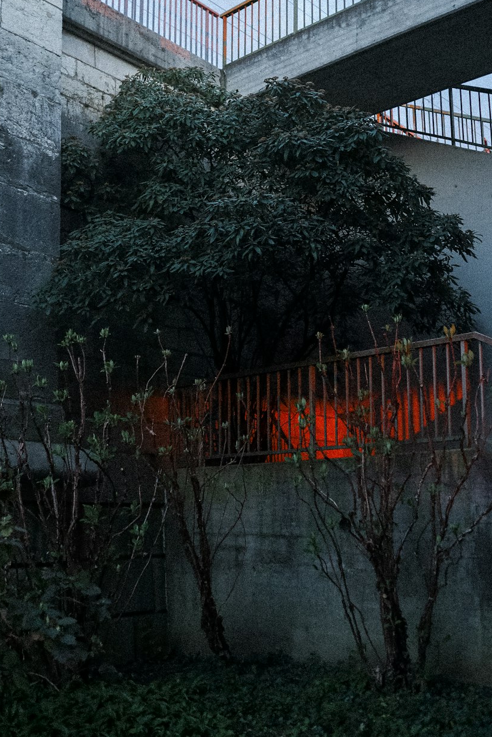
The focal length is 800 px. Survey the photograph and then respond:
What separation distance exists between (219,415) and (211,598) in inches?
66.2

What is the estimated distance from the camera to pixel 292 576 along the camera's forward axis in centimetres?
687

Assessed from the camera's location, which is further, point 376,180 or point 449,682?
point 376,180

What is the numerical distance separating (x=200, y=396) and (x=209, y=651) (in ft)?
7.67

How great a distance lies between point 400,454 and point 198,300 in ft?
11.5

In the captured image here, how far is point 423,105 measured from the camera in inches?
427

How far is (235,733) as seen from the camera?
5.08m

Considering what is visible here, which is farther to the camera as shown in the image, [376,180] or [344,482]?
[376,180]

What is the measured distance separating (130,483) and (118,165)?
12.2ft

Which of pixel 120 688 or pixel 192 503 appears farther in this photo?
pixel 192 503

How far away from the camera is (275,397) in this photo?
817cm

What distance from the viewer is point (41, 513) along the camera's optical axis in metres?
6.06

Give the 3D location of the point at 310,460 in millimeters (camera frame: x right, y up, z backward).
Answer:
(504, -713, -6232)

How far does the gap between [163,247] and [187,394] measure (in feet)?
5.39

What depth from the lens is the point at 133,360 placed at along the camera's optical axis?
29.5ft

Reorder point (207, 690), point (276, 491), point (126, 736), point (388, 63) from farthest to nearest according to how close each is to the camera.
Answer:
point (388, 63), point (276, 491), point (207, 690), point (126, 736)

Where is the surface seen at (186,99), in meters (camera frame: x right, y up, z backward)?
(-0.66, 3.00, -8.83)

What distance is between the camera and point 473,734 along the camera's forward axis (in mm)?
4486

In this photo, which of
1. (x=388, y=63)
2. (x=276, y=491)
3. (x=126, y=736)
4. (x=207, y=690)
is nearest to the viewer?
(x=126, y=736)

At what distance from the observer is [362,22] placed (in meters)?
9.66

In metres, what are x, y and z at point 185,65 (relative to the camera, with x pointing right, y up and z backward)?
(-0.82, 4.09, -10.67)

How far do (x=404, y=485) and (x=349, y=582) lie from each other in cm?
141

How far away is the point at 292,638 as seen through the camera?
6.80 metres
